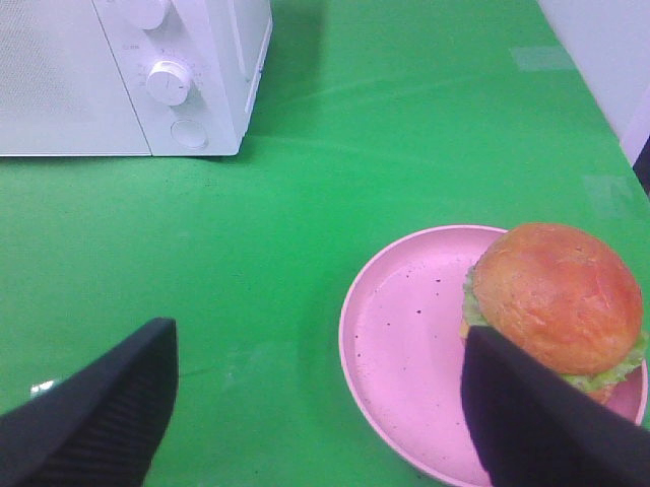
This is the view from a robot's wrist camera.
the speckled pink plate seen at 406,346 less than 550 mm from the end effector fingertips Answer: Yep.
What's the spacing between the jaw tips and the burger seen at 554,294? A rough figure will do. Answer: About 235 mm from the burger seen at 554,294.
